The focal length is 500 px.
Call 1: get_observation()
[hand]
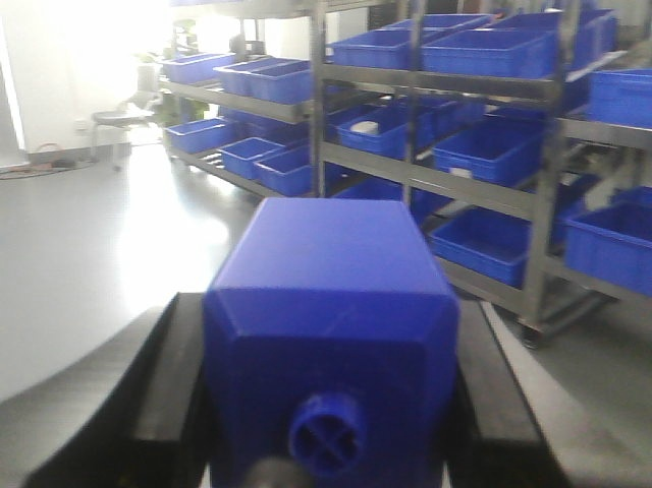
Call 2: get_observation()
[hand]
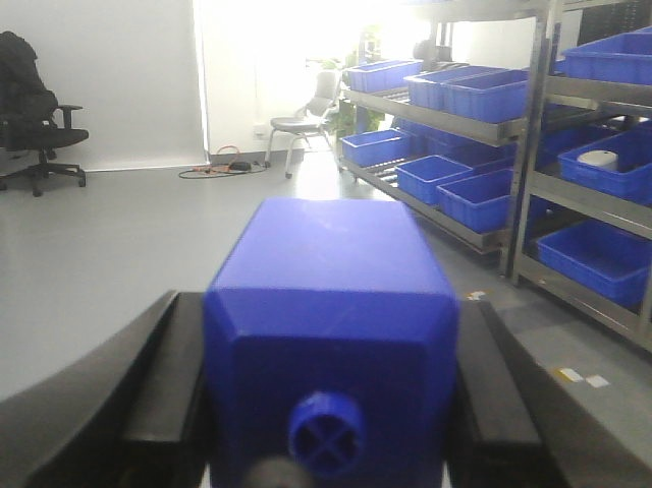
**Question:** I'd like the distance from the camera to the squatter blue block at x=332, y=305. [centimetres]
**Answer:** about 7.7 centimetres

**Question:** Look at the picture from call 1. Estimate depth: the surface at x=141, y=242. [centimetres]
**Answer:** about 281.8 centimetres

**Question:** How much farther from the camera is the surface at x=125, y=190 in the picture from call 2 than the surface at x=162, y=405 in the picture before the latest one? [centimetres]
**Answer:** 343.5 centimetres

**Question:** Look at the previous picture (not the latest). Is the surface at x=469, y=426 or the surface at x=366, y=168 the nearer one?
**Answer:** the surface at x=469, y=426

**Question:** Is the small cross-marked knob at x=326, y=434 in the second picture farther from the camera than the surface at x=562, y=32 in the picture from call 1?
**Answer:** no

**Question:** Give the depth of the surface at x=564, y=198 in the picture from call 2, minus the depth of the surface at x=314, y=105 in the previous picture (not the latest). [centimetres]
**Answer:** -44.5 centimetres

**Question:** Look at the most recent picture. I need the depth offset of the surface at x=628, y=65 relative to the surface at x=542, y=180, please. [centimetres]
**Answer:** about -38.4 centimetres

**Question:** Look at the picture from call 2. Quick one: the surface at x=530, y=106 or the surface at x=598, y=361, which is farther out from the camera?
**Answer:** the surface at x=530, y=106

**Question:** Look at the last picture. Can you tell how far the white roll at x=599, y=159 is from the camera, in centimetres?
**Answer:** about 192.1 centimetres

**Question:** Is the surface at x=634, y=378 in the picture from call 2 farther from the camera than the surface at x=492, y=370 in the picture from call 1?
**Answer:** yes

